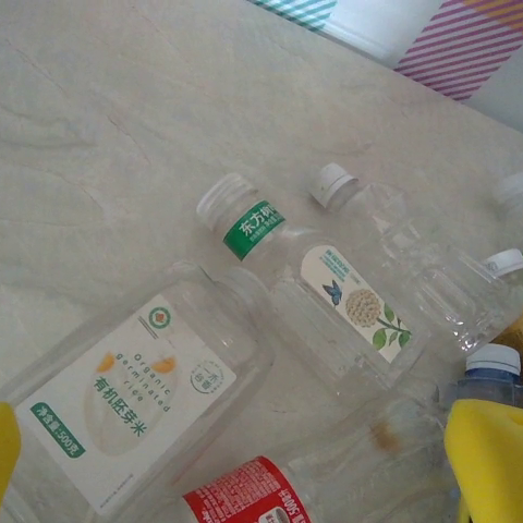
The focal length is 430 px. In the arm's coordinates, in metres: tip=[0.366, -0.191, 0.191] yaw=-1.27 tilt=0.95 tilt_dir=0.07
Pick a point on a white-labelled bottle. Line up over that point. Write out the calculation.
White-labelled bottle: pixel (136, 392)
Where the gripper would land: (150, 451)
Offset right in the picture ≈ -0.008 m
Offset up in the picture ≈ 0.025 m
Picture right, in the arm's axes = (cos(yaw), sin(yaw)) = (cos(-1.27), sin(-1.27)) = (0.296, -0.955)
Picture up, in the arm's axes = (-sin(yaw), cos(yaw)) = (0.955, 0.296)
Move = offset right × picture right + offset up × picture up = -0.008 × (0.296, -0.955) + 0.025 × (0.955, 0.296) = (0.022, 0.015) m
Target = tip + move = (0.366, -0.191) + (0.022, 0.015) = (0.388, -0.176) m
Length of the move = √(0.022² + 0.015²) = 0.027 m
Already lined up (within 0.02 m)? 0.027 ≥ 0.02, so no
